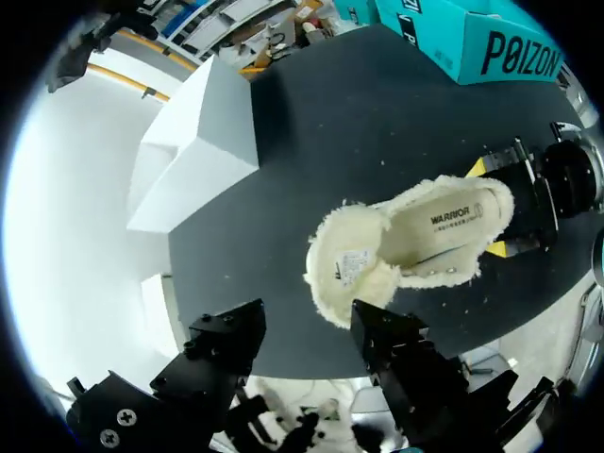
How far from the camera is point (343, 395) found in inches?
35.88

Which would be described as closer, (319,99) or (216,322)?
(216,322)

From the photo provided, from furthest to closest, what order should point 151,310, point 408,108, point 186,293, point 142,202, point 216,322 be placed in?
1. point 151,310
2. point 186,293
3. point 142,202
4. point 408,108
5. point 216,322

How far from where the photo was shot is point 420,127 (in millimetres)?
225

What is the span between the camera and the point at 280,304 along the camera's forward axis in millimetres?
299

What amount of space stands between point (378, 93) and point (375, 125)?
0.07 metres

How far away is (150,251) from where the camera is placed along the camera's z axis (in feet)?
3.49

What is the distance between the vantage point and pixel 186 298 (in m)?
0.42

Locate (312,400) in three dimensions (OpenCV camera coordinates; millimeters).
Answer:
(34, 1146, 1000)

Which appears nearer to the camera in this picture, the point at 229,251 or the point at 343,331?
the point at 343,331

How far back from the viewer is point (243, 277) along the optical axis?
1.105ft

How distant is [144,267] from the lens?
985mm

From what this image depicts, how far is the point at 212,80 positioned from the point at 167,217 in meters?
0.33

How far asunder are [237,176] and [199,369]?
0.34 meters

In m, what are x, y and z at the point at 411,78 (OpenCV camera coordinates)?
(0.174, -0.258, 0.228)

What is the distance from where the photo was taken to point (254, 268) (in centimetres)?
32.7

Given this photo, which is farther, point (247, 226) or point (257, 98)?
point (257, 98)

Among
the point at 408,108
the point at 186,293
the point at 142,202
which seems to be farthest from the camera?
the point at 186,293

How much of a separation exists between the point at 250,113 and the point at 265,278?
0.34m

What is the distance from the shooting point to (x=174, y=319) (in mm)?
759

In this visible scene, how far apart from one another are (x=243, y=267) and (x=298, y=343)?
0.16 meters

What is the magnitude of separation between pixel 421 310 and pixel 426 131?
24.3 cm

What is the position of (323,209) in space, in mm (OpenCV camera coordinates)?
(22, -31, 282)
